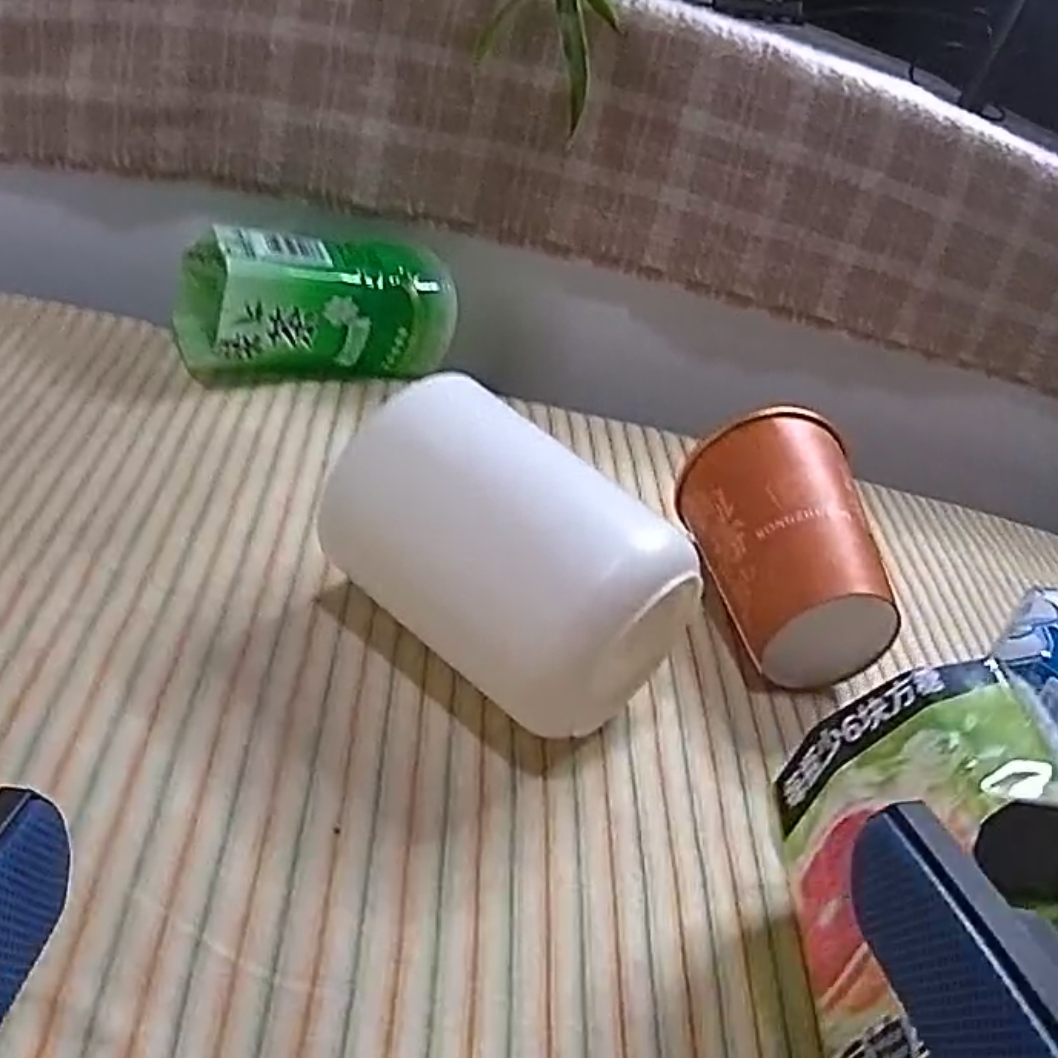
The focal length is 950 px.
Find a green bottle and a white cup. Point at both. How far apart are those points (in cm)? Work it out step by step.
Green bottle: at (271, 302), depth ≈ 37.3 cm
White cup: at (509, 552), depth ≈ 24.4 cm
Gap across the image ≈ 13.2 cm
Depth gap = 37.3 − 24.4 = 12.9 cm
Straight-line distance = √(gap across the image² + depth gap²) = √(13.2² + 12.9²) = 18.5 cm
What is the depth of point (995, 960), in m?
0.072
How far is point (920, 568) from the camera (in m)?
0.405
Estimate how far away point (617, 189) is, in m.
0.422
